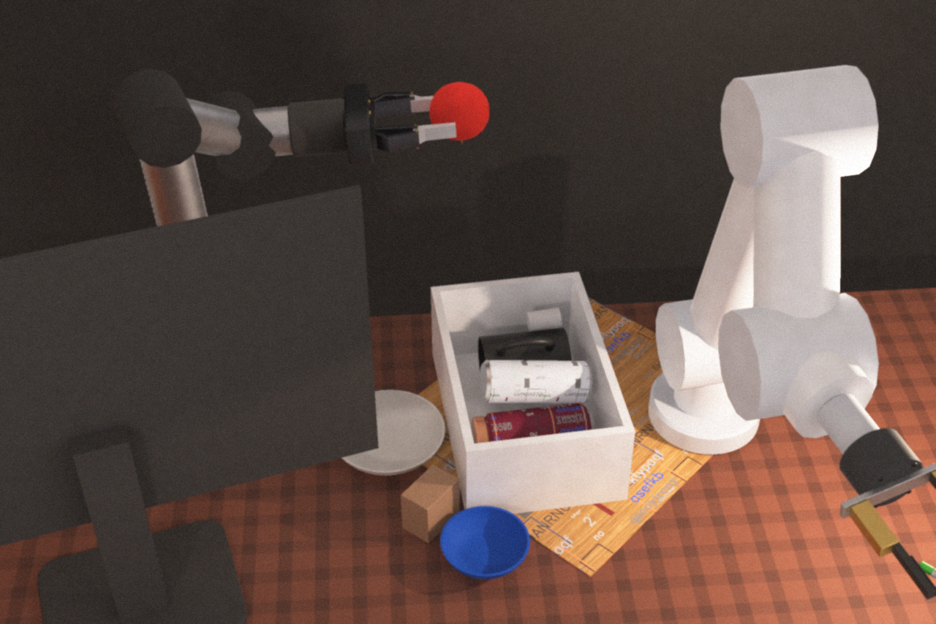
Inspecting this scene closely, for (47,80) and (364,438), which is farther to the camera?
(47,80)

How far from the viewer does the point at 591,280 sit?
233.5cm

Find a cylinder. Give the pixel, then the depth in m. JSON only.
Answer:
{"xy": [543, 319], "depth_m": 1.741}

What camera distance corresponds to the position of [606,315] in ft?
6.208

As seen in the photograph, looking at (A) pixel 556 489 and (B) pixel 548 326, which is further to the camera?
(B) pixel 548 326

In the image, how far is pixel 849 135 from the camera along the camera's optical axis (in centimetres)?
128.2

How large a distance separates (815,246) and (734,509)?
1.520ft

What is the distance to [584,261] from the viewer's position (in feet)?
7.564

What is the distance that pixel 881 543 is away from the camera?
114.4cm

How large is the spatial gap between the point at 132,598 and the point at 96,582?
7.9 centimetres

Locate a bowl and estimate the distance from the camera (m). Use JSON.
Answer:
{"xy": [401, 434], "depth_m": 1.710}

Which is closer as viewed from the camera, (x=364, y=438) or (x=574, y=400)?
(x=364, y=438)

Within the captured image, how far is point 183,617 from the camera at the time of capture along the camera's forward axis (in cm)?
149.0

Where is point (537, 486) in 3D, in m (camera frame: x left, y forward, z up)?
(-0.084, 1.589, -0.210)

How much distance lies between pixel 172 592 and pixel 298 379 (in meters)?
0.325

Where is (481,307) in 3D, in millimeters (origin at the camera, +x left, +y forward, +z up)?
(-18, 1776, 6)

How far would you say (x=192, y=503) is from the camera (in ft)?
5.351

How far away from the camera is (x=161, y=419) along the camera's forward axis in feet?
4.452

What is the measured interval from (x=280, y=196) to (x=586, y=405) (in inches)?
27.40
